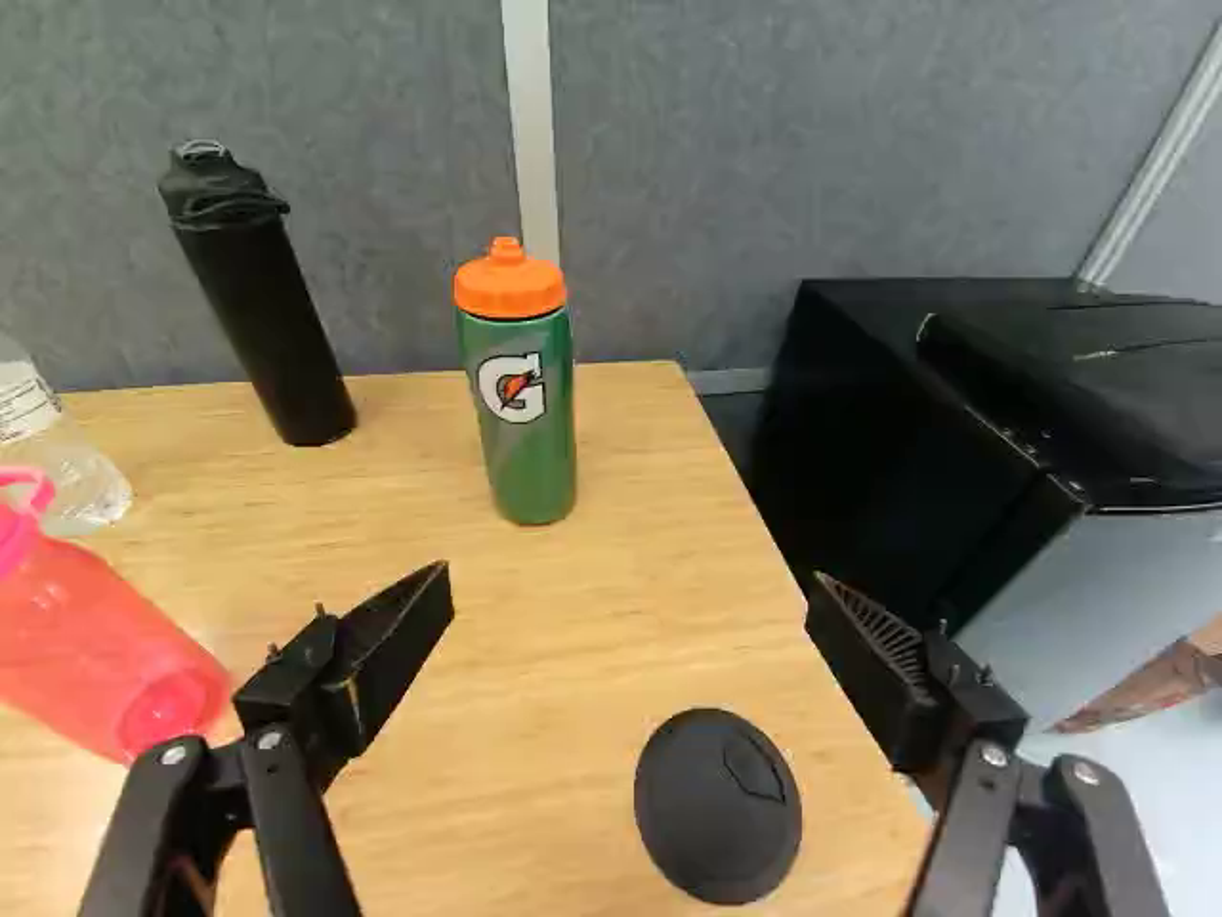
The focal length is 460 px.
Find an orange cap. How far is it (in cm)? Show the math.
Position in the image: (506, 285)
Opposite edges: (455, 277), (562, 277)
Apparent size = 562 - 455 = 107 px
Actual size ≈ 6.4 cm
Depth = focal length · actual size / apparent size = 460 · 6.4 / 107 = 27.5 cm
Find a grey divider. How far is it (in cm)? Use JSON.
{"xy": [749, 148], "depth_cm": 50.7}
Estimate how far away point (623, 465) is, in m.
0.463
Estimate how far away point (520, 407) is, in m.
0.312
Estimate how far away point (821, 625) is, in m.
0.171
